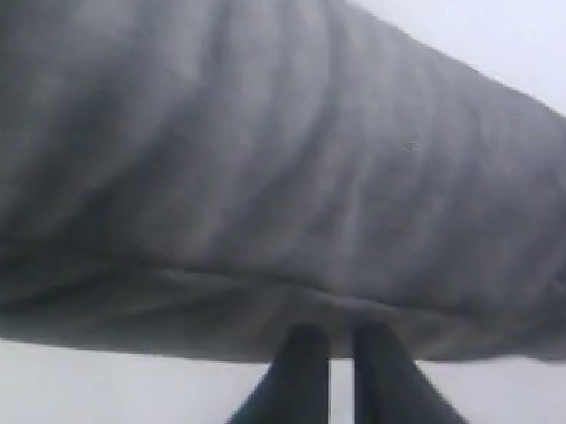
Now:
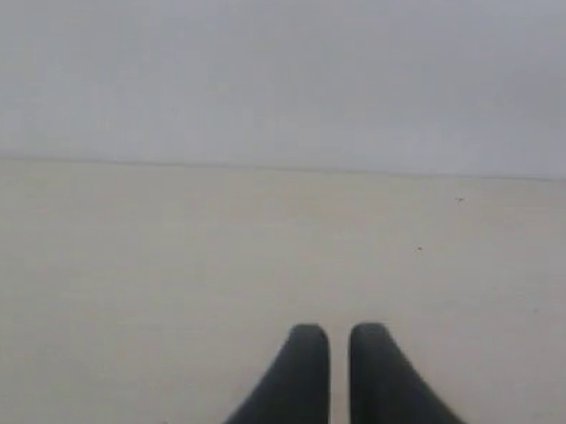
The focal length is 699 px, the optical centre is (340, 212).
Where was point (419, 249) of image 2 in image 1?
out of view
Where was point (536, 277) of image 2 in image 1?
out of view
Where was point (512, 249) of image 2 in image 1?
out of view
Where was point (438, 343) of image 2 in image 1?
out of view
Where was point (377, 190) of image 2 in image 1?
out of view
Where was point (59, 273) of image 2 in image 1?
out of view
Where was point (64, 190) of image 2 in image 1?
out of view
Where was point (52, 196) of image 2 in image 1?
out of view
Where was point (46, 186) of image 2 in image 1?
out of view
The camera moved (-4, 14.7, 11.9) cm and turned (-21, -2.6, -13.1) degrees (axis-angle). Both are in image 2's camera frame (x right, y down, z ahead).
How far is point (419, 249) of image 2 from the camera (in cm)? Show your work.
Same point in image 1: out of view, so can't triangulate
Estimated depth ≈ 57.8 cm
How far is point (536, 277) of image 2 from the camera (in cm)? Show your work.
Same point in image 1: out of view, so can't triangulate
Estimated depth ≈ 54.7 cm
